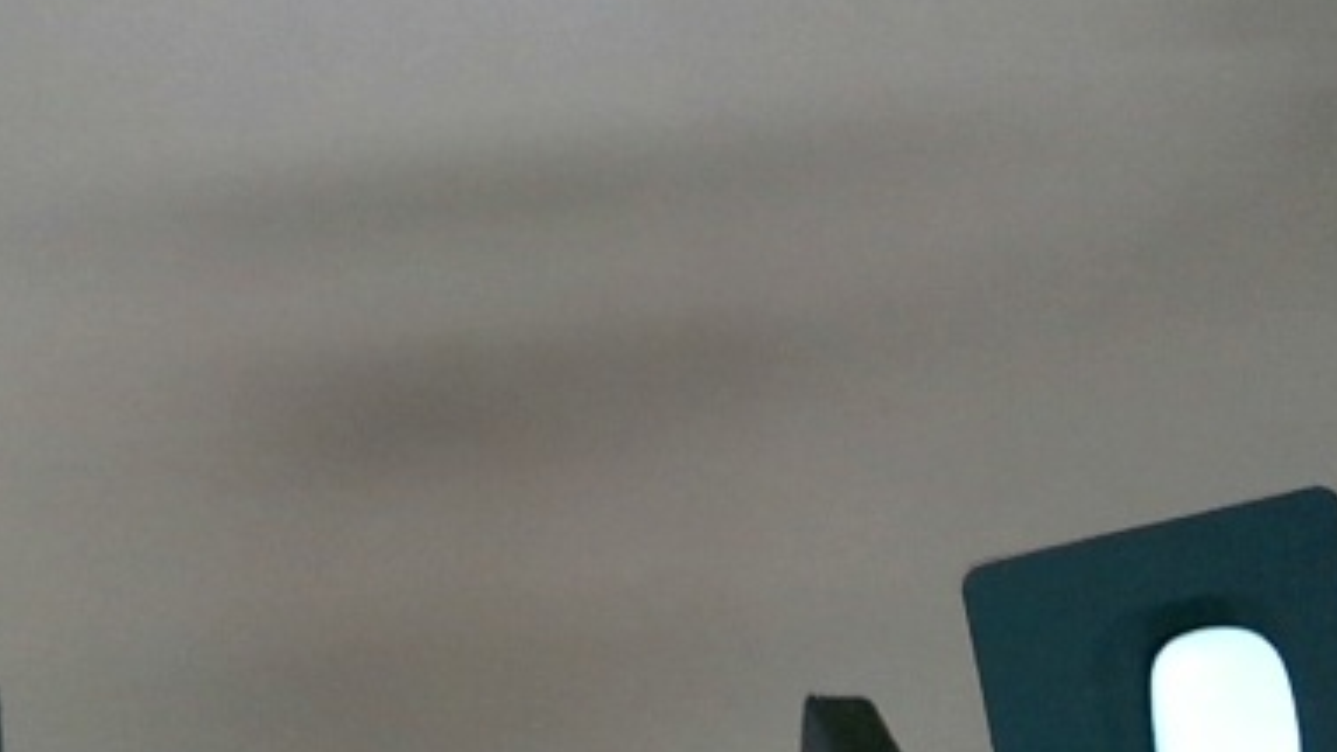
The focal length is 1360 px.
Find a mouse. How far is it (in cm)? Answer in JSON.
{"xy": [1226, 743], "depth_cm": 57.6}
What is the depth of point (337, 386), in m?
0.565
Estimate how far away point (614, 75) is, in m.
0.535
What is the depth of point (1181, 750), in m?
0.578
